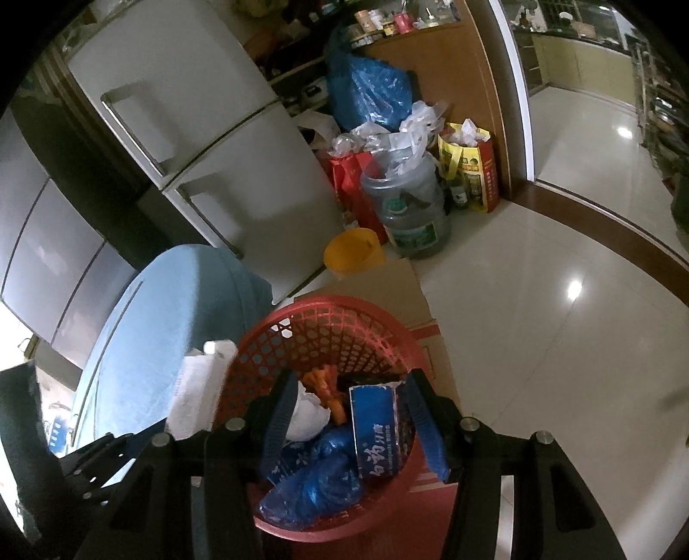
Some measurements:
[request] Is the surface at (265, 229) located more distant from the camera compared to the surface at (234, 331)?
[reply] yes
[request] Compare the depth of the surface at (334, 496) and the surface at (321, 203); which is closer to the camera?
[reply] the surface at (334, 496)
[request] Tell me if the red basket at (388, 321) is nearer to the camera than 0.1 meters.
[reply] no
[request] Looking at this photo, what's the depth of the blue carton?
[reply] 0.219 meters
